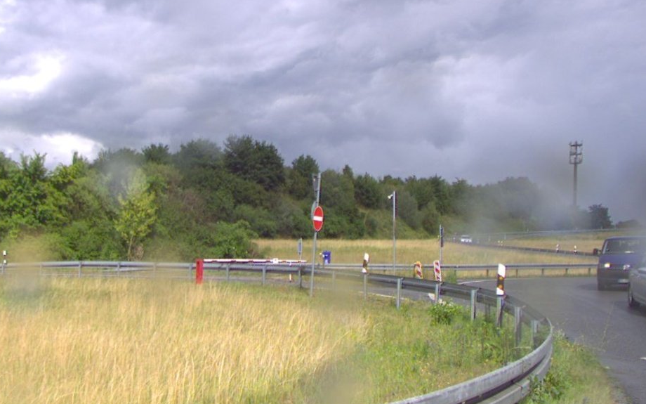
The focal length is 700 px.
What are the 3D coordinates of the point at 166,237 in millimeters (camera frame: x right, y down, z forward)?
(-11400, 2407, 50089)

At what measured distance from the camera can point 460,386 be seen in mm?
8400

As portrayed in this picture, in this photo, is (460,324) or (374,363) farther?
(460,324)

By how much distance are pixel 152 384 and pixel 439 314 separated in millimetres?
8807

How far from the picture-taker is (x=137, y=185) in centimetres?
4694

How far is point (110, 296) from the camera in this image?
75.9 ft

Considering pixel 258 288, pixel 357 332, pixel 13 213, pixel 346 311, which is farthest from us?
pixel 13 213

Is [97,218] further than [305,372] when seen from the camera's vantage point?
Yes

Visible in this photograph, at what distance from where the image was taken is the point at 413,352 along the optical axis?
11.9 meters

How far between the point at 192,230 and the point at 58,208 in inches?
408

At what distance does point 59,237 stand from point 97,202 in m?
4.55

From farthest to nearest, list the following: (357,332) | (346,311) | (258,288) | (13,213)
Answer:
(13,213)
(258,288)
(346,311)
(357,332)

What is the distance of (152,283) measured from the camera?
24.9 meters

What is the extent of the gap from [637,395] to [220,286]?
17.9 m

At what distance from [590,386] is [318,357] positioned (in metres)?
3.60

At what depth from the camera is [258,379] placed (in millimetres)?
8188

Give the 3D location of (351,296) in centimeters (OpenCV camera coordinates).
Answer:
(82, 274, 2142)

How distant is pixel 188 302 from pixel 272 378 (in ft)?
34.9

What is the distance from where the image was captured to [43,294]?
2402 centimetres

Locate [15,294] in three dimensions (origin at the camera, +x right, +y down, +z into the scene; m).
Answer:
(-11.28, 3.21, 24.14)

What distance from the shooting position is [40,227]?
49.0m

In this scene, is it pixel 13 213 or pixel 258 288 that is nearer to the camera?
pixel 258 288

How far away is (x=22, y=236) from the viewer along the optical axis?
49031mm
